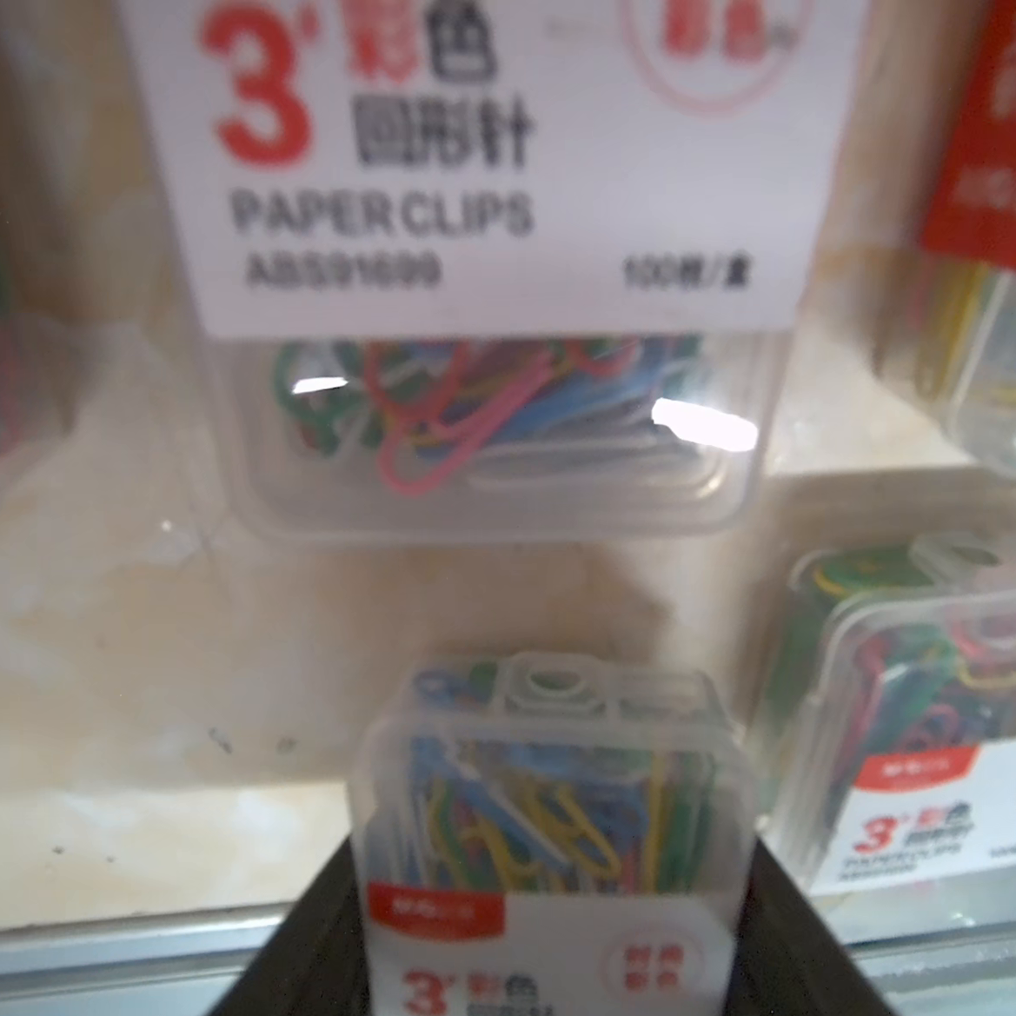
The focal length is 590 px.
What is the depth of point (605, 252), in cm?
4.6
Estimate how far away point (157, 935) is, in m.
0.120
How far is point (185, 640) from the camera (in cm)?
8.7
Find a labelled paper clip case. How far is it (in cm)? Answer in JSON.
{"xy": [975, 667], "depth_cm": 8.1}
